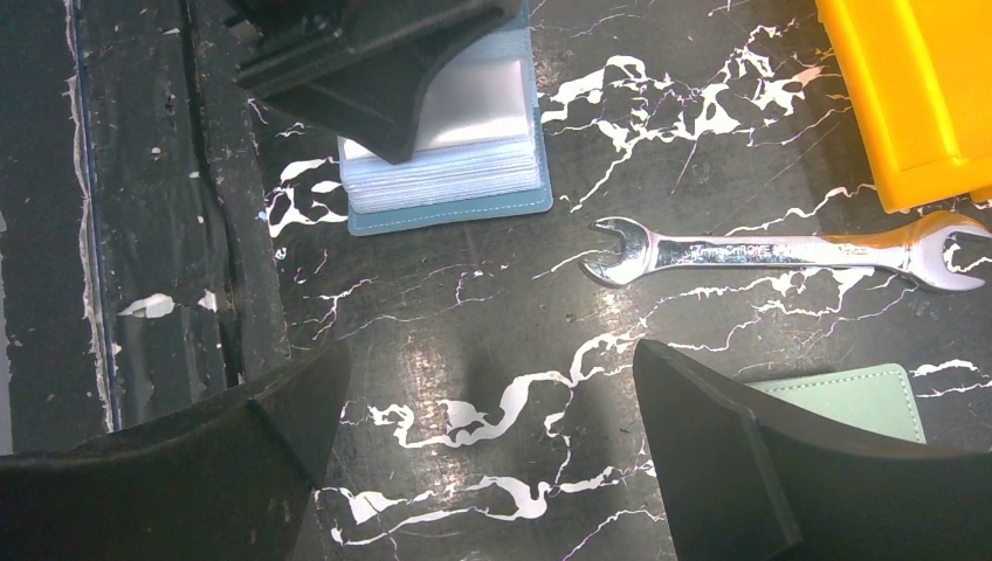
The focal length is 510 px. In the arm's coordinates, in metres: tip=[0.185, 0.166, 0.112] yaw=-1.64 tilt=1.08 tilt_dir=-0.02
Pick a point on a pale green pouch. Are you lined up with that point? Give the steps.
Pale green pouch: at (854, 403)
Going straight down, the gripper lands at: (496, 363)
Error right in the image ≈ 0.146 m
Error up in the image ≈ -0.020 m
Image right, in the arm's axes = (cos(yaw), sin(yaw)) = (cos(-1.64), sin(-1.64)) = (-0.069, -0.998)
Image up, in the arm's axes = (-sin(yaw), cos(yaw)) = (0.998, -0.069)
Move = error right × image right + error up × image up = 0.146 × (-0.069, -0.998) + (-0.020) × (0.998, -0.069) = (-0.030, -0.144) m
New position = tip + move = (0.185, 0.166) + (-0.030, -0.144) = (0.155, 0.022) m
Length of the move = √((-0.030)² + (-0.144)²) = 0.147 m
Lined up (within 0.02 m)? 0.147 ≥ 0.02, so no
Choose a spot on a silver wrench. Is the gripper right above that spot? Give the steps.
Silver wrench: at (772, 251)
Going straight down, the gripper lands at: (496, 363)
Error right in the image ≈ 0.133 m
Error up in the image ≈ 0.050 m
Image right, in the arm's axes = (cos(yaw), sin(yaw)) = (cos(-1.64), sin(-1.64)) = (-0.069, -0.998)
Image up, in the arm's axes = (-sin(yaw), cos(yaw)) = (0.998, -0.069)
Move = error right × image right + error up × image up = 0.133 × (-0.069, -0.998) + 0.050 × (0.998, -0.069) = (0.041, -0.136) m
New position = tip + move = (0.185, 0.166) + (0.041, -0.136) = (0.226, 0.030) m
Length of the move = √(0.041² + (-0.136)²) = 0.142 m
Lined up (within 0.02 m)? 0.142 ≥ 0.02, so no
